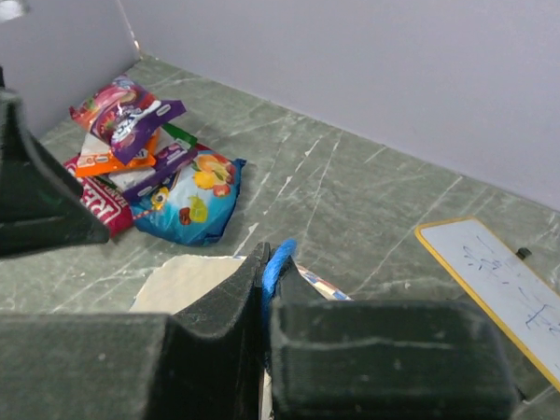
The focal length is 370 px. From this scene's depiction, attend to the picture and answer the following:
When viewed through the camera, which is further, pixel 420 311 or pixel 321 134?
pixel 321 134

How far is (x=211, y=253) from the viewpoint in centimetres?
59.9

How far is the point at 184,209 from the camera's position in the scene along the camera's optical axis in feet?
1.919

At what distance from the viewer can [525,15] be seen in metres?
0.440

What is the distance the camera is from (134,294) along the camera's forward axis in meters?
0.563

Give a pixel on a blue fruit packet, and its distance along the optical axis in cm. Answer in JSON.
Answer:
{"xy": [192, 199], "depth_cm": 59.5}

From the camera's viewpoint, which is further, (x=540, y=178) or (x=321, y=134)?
(x=321, y=134)

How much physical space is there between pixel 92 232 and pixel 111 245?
37.5 cm

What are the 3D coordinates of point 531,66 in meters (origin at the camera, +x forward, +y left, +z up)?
(0.478, -0.337, 0.192)

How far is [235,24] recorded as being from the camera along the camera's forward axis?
2.285 feet

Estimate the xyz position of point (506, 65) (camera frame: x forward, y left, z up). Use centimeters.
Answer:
(49.6, -31.3, 20.0)

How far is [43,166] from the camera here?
0.736 feet

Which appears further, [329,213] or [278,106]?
[278,106]

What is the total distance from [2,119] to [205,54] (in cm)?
67.8

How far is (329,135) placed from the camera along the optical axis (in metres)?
0.734

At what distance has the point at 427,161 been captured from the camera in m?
0.690

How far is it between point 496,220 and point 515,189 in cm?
7.9

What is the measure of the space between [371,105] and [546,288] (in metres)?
0.403
